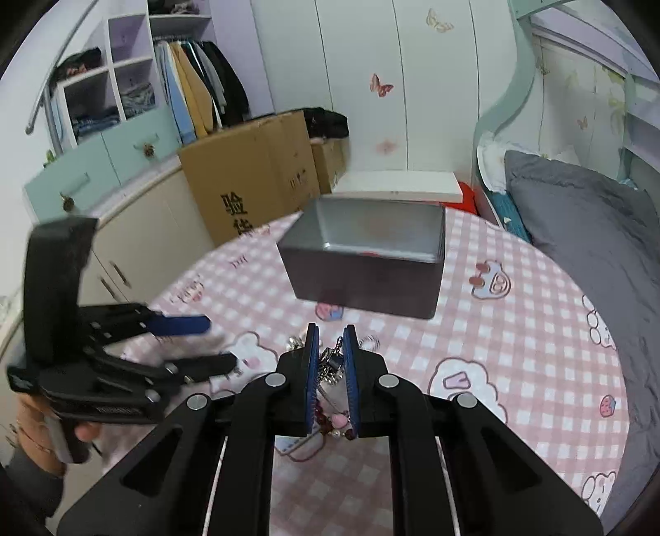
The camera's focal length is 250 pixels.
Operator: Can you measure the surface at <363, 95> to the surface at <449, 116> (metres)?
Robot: 0.458 m
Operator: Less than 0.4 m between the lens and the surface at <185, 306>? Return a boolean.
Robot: True
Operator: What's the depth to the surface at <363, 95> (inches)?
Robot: 43.2 in
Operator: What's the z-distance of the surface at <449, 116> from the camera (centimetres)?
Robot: 103.2 cm
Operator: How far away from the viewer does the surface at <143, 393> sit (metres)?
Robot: 0.089 m
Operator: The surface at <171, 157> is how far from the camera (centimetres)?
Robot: 88.8 cm
